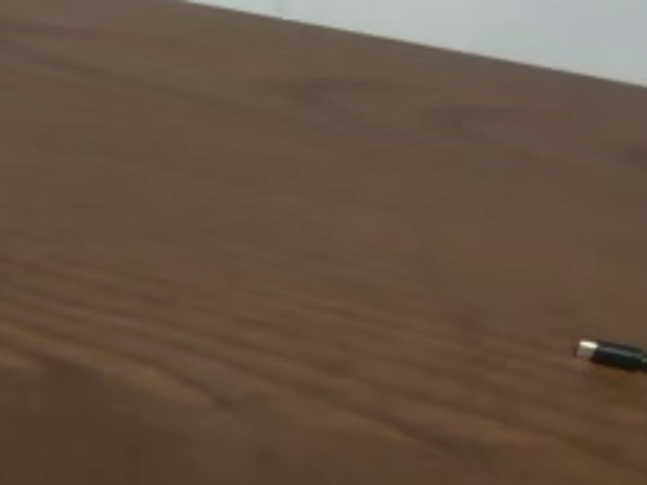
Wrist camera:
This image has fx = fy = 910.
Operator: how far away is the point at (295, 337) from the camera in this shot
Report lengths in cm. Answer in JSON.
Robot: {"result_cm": 36.2}
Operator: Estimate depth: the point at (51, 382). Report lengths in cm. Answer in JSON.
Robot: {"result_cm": 32.2}
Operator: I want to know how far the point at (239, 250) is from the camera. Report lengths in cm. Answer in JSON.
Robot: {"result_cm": 39.9}
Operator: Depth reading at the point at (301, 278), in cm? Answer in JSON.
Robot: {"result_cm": 39.2}
